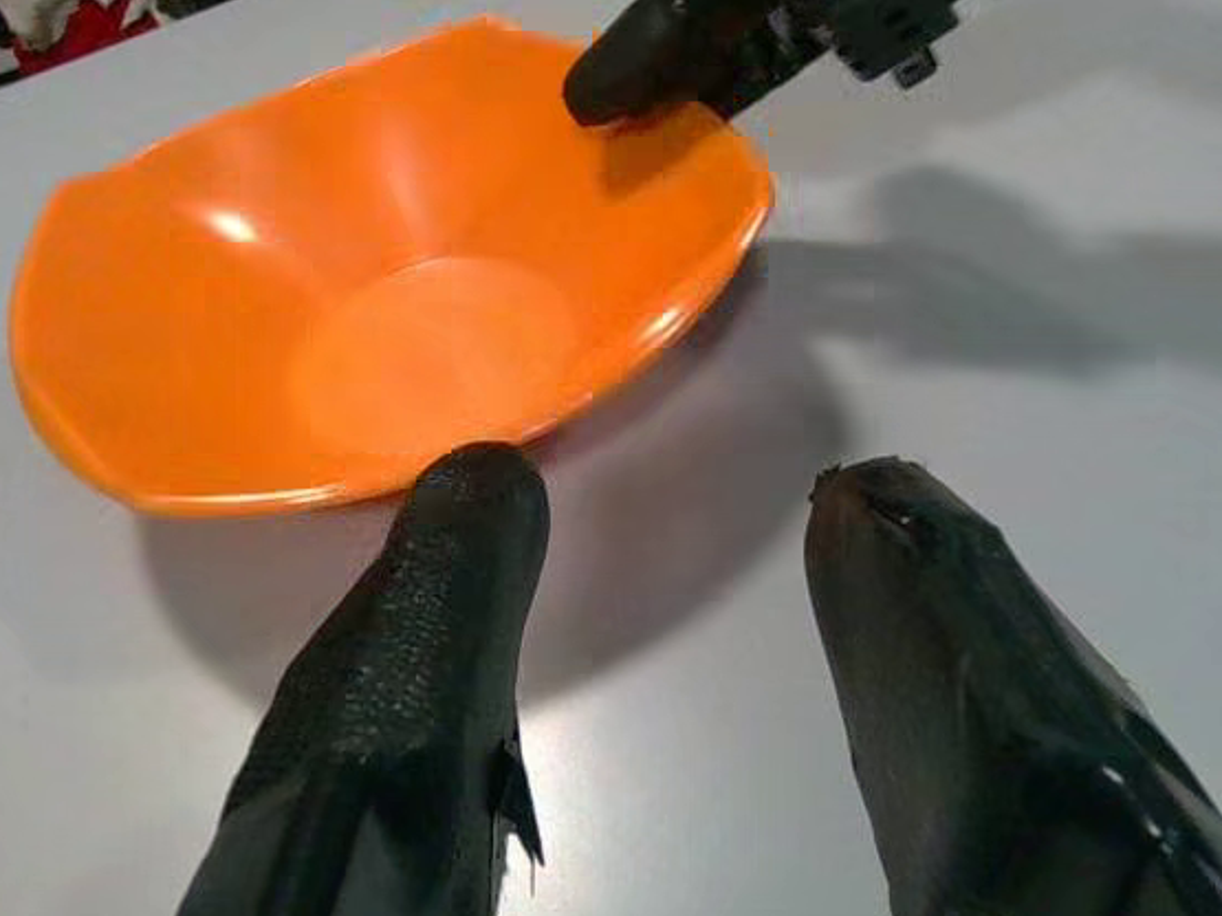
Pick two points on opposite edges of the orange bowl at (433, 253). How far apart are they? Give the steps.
Real span ≈ 19.2 cm
Endpoints: (30, 414), (734, 135)
Apparent span = √((734 - 30)² + (414 - 135)²) = 757 px
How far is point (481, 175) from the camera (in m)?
0.314
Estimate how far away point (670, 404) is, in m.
0.252
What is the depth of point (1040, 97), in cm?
33.4
